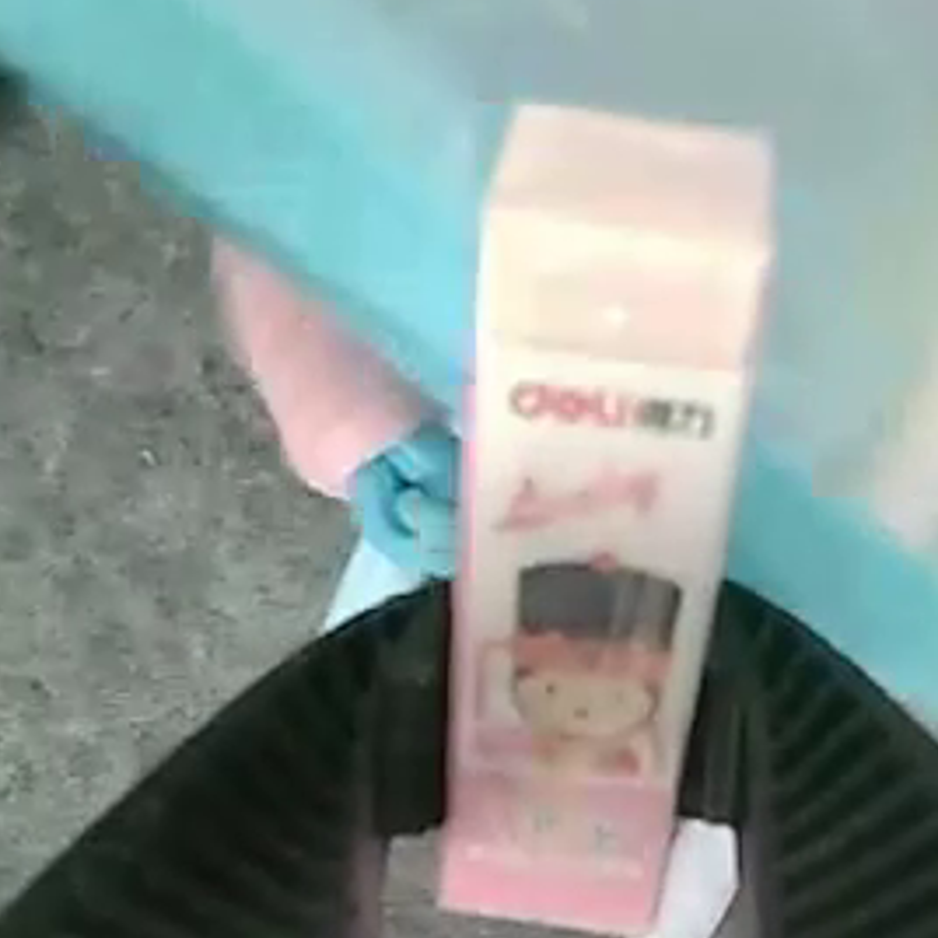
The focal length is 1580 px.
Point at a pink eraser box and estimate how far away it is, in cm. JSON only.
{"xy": [593, 561], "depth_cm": 11.2}
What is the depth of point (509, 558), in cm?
11.2
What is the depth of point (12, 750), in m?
0.248
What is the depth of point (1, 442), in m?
0.225
